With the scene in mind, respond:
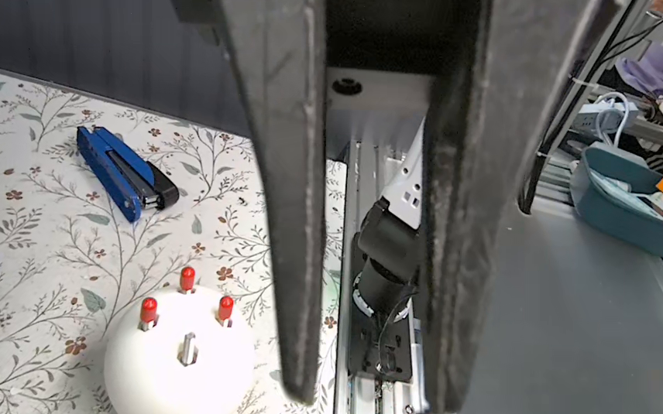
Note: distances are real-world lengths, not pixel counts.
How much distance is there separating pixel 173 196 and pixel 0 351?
0.237 m

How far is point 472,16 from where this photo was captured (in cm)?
9.3

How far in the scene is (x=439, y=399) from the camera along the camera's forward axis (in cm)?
9.1

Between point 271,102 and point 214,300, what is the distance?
0.359 meters

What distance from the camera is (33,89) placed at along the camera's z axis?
74.3cm

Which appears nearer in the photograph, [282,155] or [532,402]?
[282,155]

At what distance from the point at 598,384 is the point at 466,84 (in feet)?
2.109

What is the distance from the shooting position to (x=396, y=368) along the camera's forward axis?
553mm

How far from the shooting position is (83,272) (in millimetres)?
555

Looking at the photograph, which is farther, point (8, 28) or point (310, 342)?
point (8, 28)

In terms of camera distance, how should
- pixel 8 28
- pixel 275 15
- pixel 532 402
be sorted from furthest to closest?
pixel 8 28
pixel 532 402
pixel 275 15

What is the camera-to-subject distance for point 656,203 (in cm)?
85.5

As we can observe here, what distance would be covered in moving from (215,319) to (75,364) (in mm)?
166

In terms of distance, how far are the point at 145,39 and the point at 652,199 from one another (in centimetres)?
86.0

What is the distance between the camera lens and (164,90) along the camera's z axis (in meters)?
0.824

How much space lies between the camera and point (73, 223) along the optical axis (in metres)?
0.598

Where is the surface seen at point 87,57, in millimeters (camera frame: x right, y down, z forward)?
(-364, -209, 800)

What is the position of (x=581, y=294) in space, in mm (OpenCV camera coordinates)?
(356, 117, 724)

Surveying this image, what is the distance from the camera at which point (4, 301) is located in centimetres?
51.0

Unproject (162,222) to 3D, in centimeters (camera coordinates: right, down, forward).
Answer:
(-20.0, 1.8, 63.0)

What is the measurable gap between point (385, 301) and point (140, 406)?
0.274 m

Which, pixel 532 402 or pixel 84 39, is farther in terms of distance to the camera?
pixel 84 39

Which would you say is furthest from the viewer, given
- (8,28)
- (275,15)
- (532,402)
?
(8,28)
